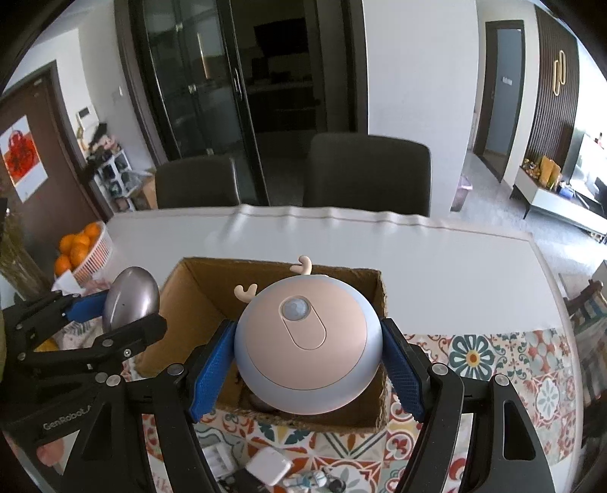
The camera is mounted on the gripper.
Please compare the counter at x=436, y=273 and the patterned cloth at x=493, y=360 and say which is nearer to the camera. Tell me briefly. Answer: I'd say the patterned cloth.
i need the depth for pixel x=304, y=147
(in centimeters) Tell me briefly. Answer: Somewhere near 259.8 cm.
Is pixel x=474, y=335 or pixel x=321, y=441 the nearer one? Tell me briefly. Answer: Closer: pixel x=321, y=441
Need the camera-distance difference: pixel x=175, y=335 minus pixel x=313, y=426. (in centimeters) Tell me briefly. Answer: That's about 10.9 cm.
Tell me the distance from the viewpoint to pixel x=361, y=115. (in centimeters) Tell me briefly. Answer: Its depth is about 103.2 cm.
How far is it from the patterned cloth at x=493, y=360 over to the counter at x=436, y=273 (centimeters)? Tell me briefly. Answer: 19.8 cm or so.
